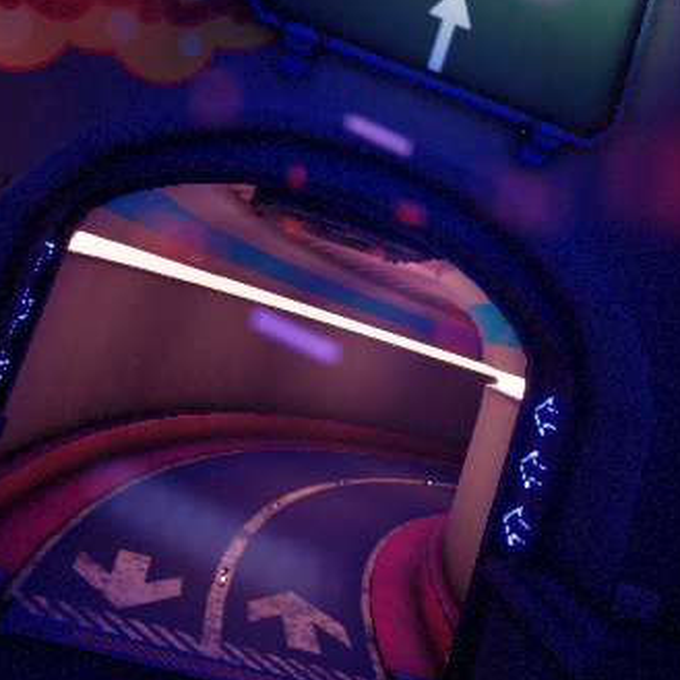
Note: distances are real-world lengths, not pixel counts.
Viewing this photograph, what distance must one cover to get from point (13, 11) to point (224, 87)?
3906 millimetres

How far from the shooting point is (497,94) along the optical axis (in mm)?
11946

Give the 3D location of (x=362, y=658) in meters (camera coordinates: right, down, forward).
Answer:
(0.63, 8.36, 19.85)

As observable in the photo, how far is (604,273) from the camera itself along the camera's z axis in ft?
43.8

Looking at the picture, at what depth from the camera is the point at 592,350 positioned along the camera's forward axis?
1557 cm

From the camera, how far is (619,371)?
48.1 feet

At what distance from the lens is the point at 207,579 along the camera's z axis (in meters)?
21.2

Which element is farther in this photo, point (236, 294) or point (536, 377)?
point (236, 294)

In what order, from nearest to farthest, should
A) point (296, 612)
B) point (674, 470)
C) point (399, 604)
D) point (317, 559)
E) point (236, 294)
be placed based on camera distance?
1. point (674, 470)
2. point (296, 612)
3. point (399, 604)
4. point (317, 559)
5. point (236, 294)

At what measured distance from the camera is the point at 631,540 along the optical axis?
14.0m

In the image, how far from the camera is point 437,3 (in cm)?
1157

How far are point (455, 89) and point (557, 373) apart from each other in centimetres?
870

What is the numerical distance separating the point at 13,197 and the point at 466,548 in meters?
17.1

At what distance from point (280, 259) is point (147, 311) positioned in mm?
9447

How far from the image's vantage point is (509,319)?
59.6ft

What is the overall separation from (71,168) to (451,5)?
814cm

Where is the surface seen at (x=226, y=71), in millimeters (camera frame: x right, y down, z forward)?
(-2126, -5040, 11655)

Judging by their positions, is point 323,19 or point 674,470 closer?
point 323,19

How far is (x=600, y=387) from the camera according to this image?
1555cm

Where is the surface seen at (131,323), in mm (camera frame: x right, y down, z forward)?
(-8446, -875, 27127)

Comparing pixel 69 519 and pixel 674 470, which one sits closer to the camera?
pixel 674 470

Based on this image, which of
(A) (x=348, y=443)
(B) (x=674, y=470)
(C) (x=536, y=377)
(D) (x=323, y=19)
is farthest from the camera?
(A) (x=348, y=443)

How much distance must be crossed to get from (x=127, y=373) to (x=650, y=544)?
2105 centimetres
